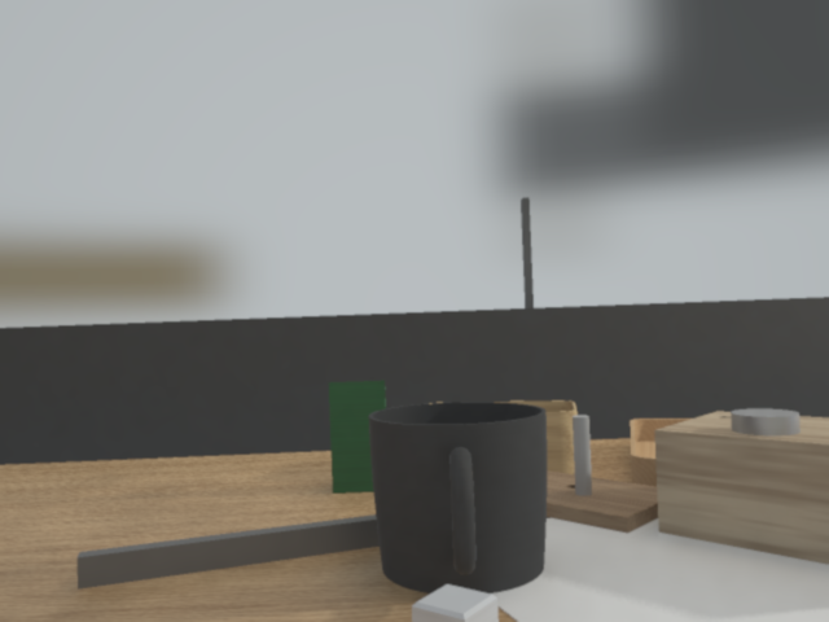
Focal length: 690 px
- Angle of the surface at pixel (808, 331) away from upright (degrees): 0°
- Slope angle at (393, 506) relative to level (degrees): 87°
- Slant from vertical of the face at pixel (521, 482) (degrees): 2°
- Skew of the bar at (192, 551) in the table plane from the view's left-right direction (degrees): 18°
